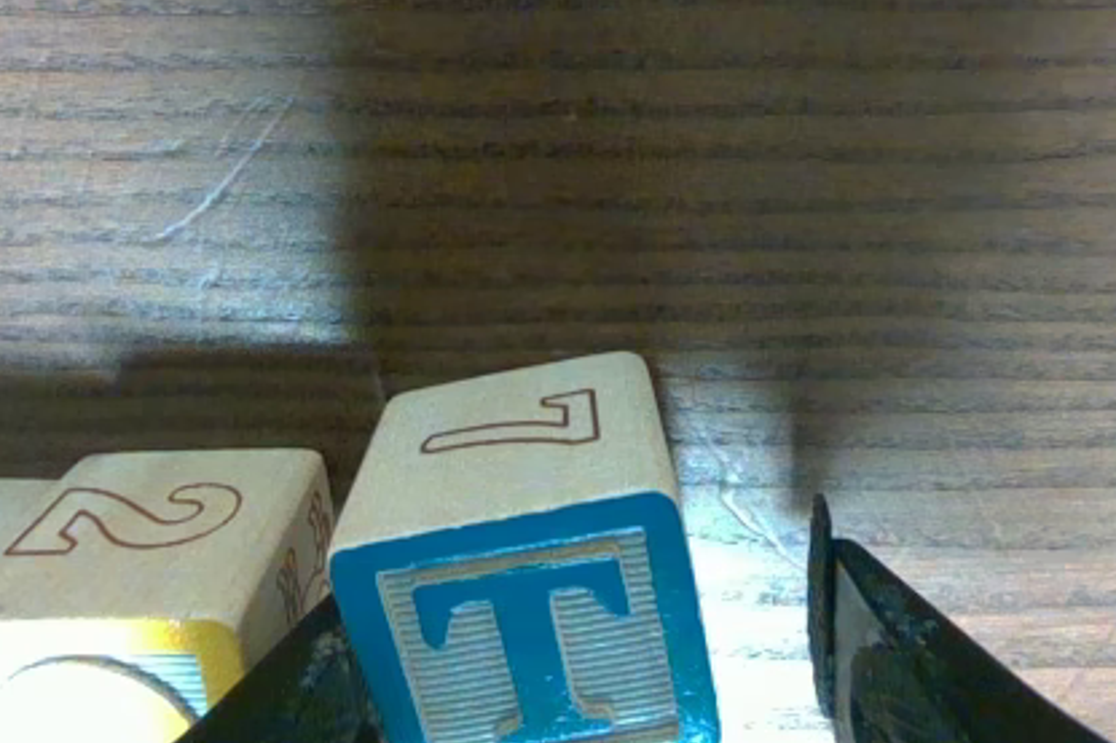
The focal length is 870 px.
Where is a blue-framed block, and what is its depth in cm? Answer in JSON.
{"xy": [524, 615], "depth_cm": 7.7}
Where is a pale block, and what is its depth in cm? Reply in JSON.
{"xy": [154, 578], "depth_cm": 8.0}
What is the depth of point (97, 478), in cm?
9.6
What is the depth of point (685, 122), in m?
0.090
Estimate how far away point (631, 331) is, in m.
0.098
